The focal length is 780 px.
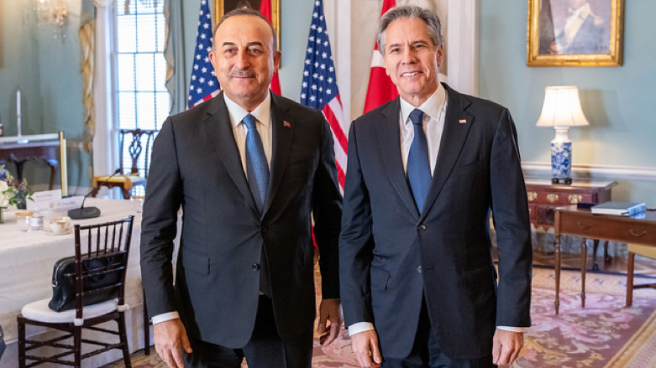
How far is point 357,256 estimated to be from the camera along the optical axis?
7.34ft

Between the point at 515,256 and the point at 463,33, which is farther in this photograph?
the point at 463,33

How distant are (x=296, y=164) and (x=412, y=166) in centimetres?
37

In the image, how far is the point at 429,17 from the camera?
7.12 feet

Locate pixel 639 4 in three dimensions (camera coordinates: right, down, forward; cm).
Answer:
(286, -165, 717)

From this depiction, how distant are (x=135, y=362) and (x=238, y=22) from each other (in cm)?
312

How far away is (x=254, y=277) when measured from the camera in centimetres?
225

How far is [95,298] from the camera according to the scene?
4340 millimetres

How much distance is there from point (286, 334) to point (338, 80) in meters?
6.39

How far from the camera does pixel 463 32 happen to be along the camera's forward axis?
775 centimetres

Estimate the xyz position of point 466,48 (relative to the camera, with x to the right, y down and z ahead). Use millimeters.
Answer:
(1377, -1352, 7754)

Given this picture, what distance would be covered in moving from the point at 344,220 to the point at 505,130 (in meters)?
0.52

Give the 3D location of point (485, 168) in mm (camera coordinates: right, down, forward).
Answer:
(430, -43, 2125)

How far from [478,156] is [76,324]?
2.87 m

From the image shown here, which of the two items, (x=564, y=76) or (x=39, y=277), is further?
(x=564, y=76)

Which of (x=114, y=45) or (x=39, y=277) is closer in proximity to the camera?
(x=39, y=277)

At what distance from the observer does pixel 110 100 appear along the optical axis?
10.2 metres

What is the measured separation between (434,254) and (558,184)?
209 inches

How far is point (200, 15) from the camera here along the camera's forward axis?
852cm

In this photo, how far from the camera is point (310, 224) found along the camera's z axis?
2400 mm

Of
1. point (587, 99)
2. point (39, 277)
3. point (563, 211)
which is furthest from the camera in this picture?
point (587, 99)

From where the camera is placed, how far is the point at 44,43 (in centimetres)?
1069

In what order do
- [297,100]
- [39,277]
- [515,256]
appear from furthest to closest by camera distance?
[297,100]
[39,277]
[515,256]
